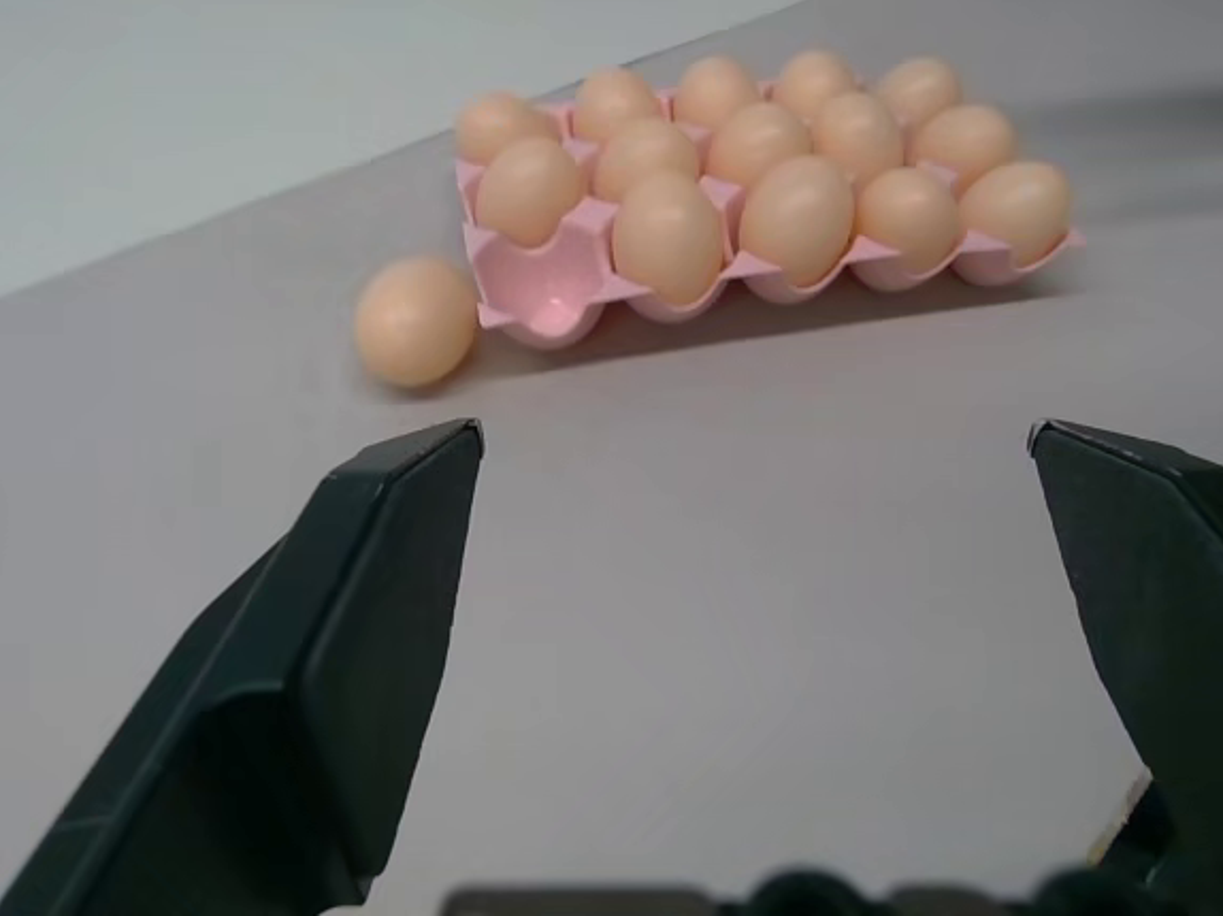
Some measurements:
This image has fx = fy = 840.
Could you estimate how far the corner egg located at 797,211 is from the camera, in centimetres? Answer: 28.4 centimetres
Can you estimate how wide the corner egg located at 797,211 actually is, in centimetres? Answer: 3.8 centimetres
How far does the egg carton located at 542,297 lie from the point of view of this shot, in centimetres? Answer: 29.6 centimetres
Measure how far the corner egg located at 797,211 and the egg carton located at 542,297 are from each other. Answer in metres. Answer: 0.093 metres
